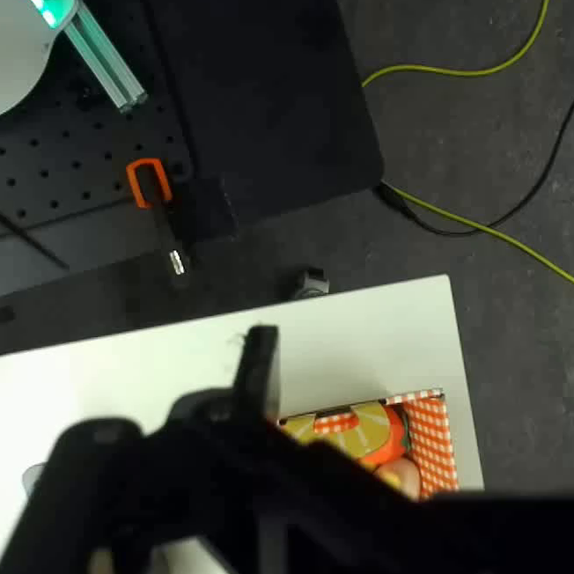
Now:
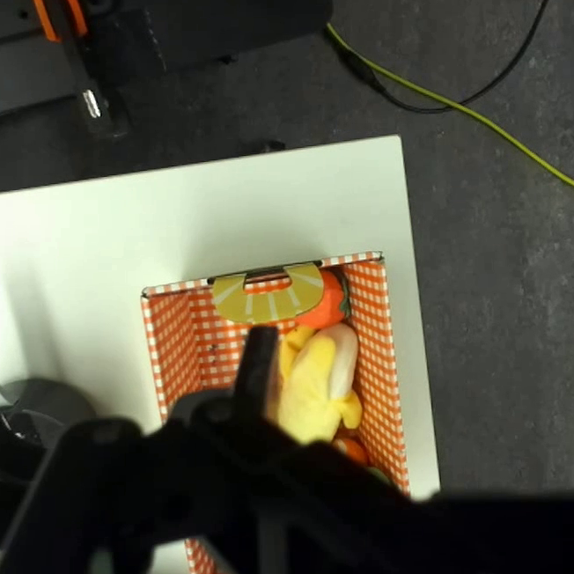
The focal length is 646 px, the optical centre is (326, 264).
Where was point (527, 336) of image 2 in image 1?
[573, 455]
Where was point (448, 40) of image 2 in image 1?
[474, 170]
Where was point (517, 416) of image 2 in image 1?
hidden
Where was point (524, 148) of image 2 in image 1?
[554, 266]
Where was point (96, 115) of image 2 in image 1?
[180, 272]
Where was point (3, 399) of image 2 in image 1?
hidden
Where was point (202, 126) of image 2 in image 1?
[245, 256]
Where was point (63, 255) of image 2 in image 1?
[140, 397]
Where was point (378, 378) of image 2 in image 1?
hidden
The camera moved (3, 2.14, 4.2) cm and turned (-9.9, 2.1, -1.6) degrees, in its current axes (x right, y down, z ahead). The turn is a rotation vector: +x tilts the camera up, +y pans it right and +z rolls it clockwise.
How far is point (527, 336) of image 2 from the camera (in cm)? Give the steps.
Match in image 1: (573, 455)
Lens distortion: small
With the camera's turn undone = (573, 455) rotated by (9.9, -2.1, 1.6) degrees = (534, 343)
Parallax in x = 534 - 527 = 7 px, too small to triangulate
Depth ≈ 149.3 cm
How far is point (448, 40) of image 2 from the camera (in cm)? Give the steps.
Match in image 1: (474, 170)
Lens distortion: small
With the camera's turn undone = (474, 170) rotated by (9.9, -2.1, 1.6) degrees = (459, 57)
Parallax in y = 57 - 40 = 17 px
Pixels from centre = 57 - 264 = -207 px
Depth = (focal length · move down - pixels from centre · move ahead) / parallax = (646 · 2.14 - (-207) · 4.2) / 17 = (1382.44 - (-869.4)) / 17 = 2251.84 / 17 = 132.5 cm
